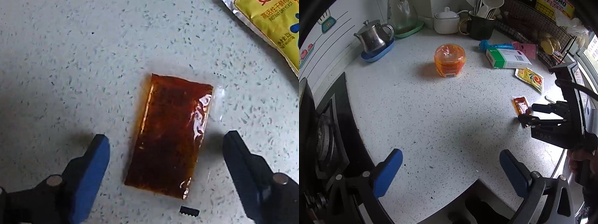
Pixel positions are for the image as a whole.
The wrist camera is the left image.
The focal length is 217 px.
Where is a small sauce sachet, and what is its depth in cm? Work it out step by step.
Position in the image: (170, 135)
Edge pixels: (135, 127), (201, 143)
Apparent size = sqrt((201 - 135)^2 + (143 - 127)^2) = 68 px
Real size ≈ 3.7 cm
Depth = focal length * real size / apparent size = 217 * 3.7 / 68 = 11.8 cm
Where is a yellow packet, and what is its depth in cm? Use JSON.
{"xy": [294, 37], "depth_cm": 11.9}
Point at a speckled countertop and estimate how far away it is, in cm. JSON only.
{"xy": [58, 59], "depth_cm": 13.7}
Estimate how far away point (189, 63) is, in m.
0.127
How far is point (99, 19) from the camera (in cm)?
14.3
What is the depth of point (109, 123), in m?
0.121
